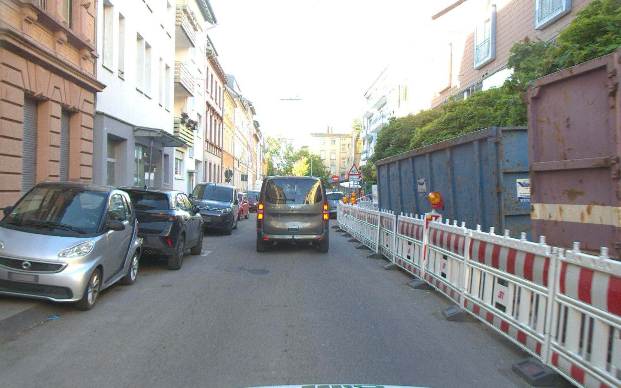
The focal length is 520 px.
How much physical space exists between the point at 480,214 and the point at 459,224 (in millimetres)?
772

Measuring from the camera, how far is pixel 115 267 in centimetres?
769

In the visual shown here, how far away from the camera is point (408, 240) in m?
10.3

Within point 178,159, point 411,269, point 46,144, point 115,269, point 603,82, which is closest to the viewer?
point 603,82

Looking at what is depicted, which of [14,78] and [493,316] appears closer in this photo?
[493,316]

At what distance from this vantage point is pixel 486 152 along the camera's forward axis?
24.3ft

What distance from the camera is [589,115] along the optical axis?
4617 millimetres

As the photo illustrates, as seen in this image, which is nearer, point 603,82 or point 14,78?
point 603,82

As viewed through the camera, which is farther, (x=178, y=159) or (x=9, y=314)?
(x=178, y=159)

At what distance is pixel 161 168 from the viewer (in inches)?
883

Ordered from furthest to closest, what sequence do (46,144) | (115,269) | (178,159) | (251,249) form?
(178,159), (251,249), (46,144), (115,269)

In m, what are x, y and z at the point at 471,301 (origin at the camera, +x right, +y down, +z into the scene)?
(1.94, 1.32, 6.51)

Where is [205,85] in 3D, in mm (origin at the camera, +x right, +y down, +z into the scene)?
(-7643, -6961, 36304)

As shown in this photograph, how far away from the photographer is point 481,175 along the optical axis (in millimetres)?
7455

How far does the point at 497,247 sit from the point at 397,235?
5206 mm

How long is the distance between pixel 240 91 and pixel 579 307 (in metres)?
63.8

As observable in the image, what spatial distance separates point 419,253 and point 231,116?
153 ft

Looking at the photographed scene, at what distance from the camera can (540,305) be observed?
4.85 metres

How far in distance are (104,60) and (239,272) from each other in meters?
10.2

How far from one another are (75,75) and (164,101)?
444 inches

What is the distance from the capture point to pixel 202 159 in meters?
35.6

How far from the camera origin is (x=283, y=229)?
12.5 m

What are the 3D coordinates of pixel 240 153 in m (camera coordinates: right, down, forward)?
(-9.49, -4.51, 65.99)
